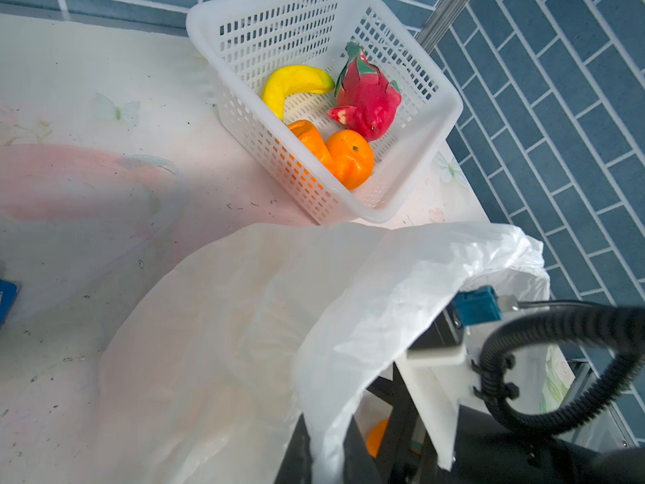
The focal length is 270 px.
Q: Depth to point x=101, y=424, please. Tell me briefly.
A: Maybe 20.8cm.
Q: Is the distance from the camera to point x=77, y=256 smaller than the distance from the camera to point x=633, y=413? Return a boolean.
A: true
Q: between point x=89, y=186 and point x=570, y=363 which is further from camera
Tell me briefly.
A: I think point x=570, y=363.
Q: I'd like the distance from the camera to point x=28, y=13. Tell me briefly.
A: Maybe 31.4cm.
